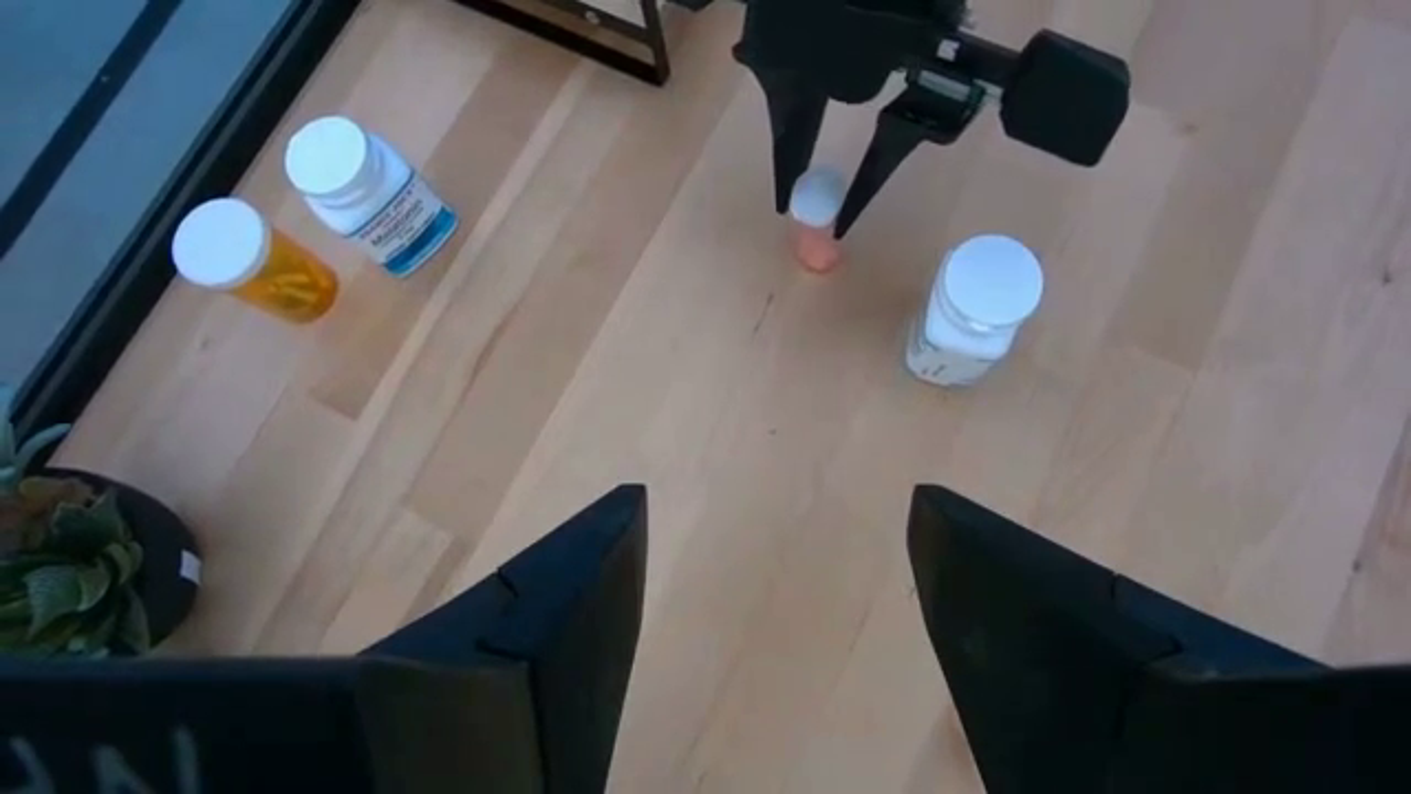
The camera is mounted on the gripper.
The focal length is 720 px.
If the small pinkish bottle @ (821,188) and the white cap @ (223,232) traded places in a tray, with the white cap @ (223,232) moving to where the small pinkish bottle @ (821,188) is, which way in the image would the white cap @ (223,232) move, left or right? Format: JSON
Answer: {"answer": "right"}
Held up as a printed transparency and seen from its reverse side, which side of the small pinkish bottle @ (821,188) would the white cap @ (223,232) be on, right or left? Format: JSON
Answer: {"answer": "right"}
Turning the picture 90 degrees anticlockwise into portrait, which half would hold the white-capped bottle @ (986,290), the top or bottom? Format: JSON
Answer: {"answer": "top"}
